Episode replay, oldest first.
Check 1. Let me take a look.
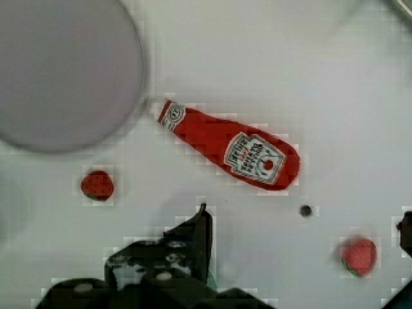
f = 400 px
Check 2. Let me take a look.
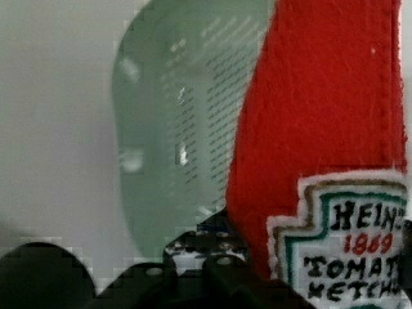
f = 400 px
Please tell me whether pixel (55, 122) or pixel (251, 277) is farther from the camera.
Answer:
pixel (55, 122)
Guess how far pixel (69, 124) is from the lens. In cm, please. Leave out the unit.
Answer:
36.4
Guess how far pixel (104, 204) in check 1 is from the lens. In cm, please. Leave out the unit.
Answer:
49.8
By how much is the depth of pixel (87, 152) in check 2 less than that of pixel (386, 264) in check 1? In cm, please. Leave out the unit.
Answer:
13.8
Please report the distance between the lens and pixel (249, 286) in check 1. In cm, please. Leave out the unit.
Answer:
50.7
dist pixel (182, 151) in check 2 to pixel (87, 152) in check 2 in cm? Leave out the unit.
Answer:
8.5
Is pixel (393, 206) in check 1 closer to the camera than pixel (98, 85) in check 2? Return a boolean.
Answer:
False
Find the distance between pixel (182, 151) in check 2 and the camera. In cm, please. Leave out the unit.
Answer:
35.9
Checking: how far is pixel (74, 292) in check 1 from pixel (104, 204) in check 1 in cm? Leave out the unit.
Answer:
41.4
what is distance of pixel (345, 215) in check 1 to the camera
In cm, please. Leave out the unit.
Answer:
50.4
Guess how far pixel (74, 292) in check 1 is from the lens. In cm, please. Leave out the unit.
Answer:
9.6
